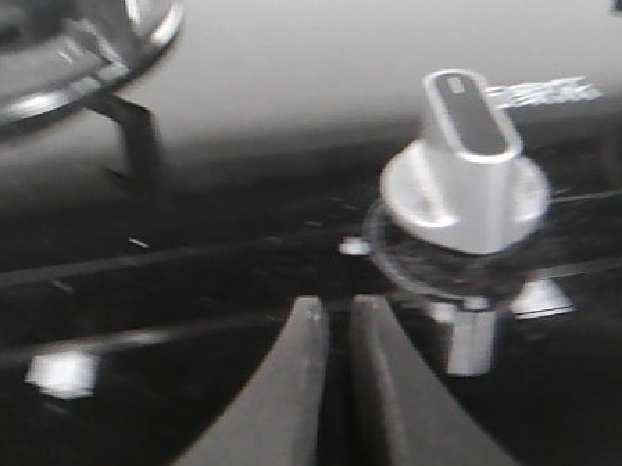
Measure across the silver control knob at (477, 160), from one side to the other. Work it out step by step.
True size ≈ 3.7 cm
Opposite edges: (440, 244), (500, 110)
Size in the image = sqrt((500 - 440)^2 + (244 - 110)^2) = 147 px
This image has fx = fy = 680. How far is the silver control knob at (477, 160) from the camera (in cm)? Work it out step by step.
Distance from the camera = focal length * true size / size in the image = 680 * 3.7 / 147 = 17.1 cm
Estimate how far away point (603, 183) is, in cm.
21.3
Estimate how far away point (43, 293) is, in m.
0.181
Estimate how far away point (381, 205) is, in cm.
20.6
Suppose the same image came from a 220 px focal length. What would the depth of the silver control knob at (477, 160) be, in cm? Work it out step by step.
Distance from the camera = focal length * true size / size in the image = 220 * 3.7 / 147 = 5.5 cm
